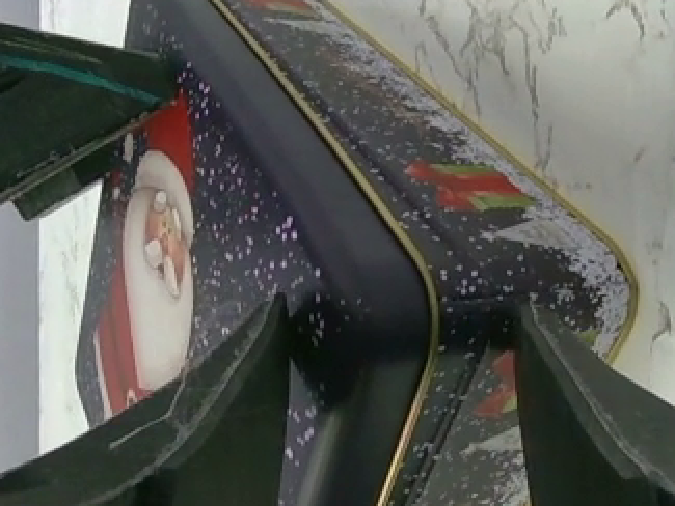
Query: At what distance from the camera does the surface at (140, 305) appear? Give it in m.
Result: approx. 0.241 m
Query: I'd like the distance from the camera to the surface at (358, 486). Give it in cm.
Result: approx. 14.3 cm
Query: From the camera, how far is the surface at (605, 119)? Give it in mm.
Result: approx. 171 mm
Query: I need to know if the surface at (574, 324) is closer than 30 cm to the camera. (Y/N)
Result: Y
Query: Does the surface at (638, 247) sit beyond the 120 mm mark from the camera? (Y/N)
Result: Y
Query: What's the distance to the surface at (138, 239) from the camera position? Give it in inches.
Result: approx. 9.6 in
